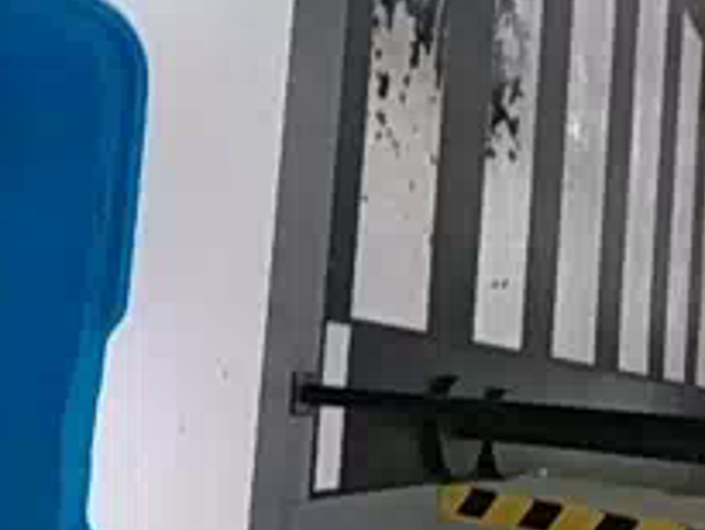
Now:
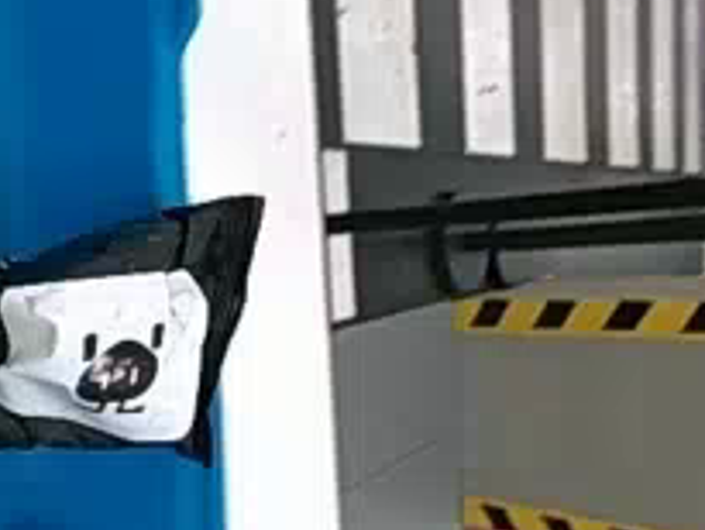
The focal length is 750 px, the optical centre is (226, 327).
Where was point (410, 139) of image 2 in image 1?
[418, 322]
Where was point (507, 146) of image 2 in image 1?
[514, 340]
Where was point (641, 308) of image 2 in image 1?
[627, 525]
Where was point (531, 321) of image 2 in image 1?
[516, 519]
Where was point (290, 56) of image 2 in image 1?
[244, 301]
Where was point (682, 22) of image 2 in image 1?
[701, 243]
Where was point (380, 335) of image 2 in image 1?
[358, 511]
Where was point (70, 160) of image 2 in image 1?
[1, 403]
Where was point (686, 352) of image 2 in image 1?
out of view
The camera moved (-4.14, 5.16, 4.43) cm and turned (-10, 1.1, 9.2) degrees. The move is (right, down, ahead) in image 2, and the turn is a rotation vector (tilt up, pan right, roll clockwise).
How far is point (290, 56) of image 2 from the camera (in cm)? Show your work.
In image 1: (244, 301)
Lens distortion: small
With the camera's turn undone = (244, 301) rotated by (10, -1.1, -9.2) degrees = (215, 167)
Shift in y = 167 - 56 = 111 px
Pixels from centre = 167 - 327 = -160 px
Depth = (focal length × move down - pixels from centre × move ahead) / shift = (750 × 5.16 - (-160) × 4.43) / 111 = (3870 - (-708.8)) / 111 = 4578.8 / 111 = 41.3 cm
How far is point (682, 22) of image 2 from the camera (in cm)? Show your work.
In image 1: (701, 243)
Lens distortion: small
With the camera's turn undone = (701, 243) rotated by (10, -1.1, -9.2) degrees = (671, 31)
Shift in x = 671 - 682 = -11 px
Pixels from centre = 671 - 226 = 445 px
Depth = (focal length × move right - pixels from centre × move ahead) / shift = (750 × (-4.14) - 445 × 4.43) / (-11) = (-3105 - 1971.35) / (-11) = -5076.35 / (-11) = 461.5 cm
